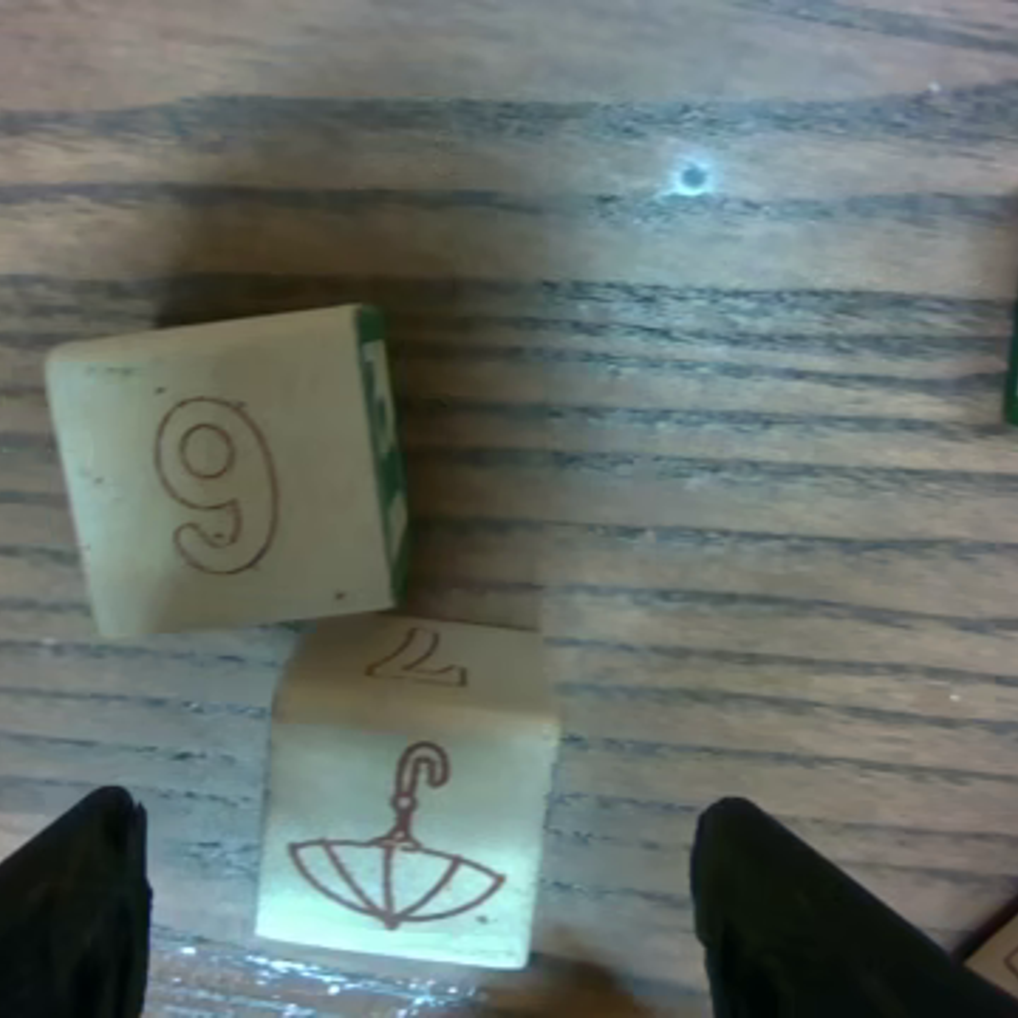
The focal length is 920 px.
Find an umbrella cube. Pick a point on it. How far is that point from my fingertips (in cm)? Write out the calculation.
Where the fingertips would meet: pixel (442, 842), depth ≈ 9.5 cm
Umbrella cube: pixel (402, 824), depth ≈ 9.7 cm
Ahead = object depth - fingertip depth = 9.7 - 9.5 = 0.2 cm
Right of the fingertips ≈ -0.4 cm
Down from the fingertips ≈ -0.1 cm
Total distance = sqrt(ahead^2 + right^2 + down^2) = sqrt(0.2^2 + (-0.4)^2 + (-0.1)^2) = 0.5 cm
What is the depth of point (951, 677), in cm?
12.4
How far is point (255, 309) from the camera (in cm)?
11.8
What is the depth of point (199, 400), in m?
0.09
